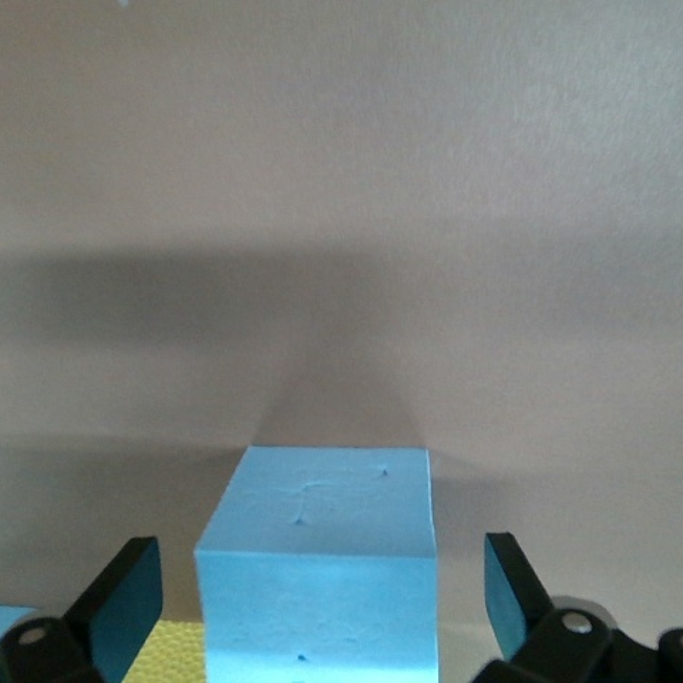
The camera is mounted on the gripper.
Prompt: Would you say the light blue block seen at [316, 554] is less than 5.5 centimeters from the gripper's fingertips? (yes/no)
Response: Yes

